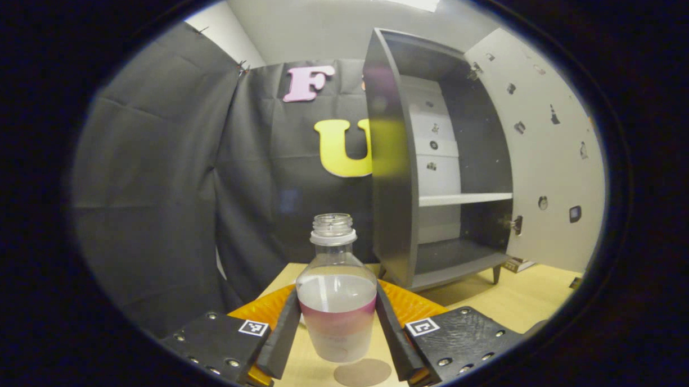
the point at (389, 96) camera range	37.9 centimeters
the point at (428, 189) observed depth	65.4 centimeters
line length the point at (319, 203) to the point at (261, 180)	30.9 centimeters
